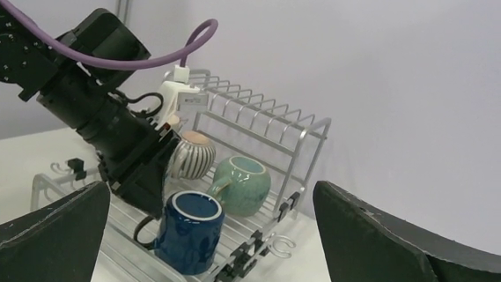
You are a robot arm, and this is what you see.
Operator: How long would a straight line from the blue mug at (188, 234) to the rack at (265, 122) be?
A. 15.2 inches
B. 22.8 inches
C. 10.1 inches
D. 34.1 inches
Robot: A
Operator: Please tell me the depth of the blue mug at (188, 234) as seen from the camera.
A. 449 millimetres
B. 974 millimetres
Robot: A
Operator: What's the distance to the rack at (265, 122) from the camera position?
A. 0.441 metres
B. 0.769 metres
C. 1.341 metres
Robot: B
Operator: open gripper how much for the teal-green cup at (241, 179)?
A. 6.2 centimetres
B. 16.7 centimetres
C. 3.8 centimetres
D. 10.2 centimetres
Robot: D
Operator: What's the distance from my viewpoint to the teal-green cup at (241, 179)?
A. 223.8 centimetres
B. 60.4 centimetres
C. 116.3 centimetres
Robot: B
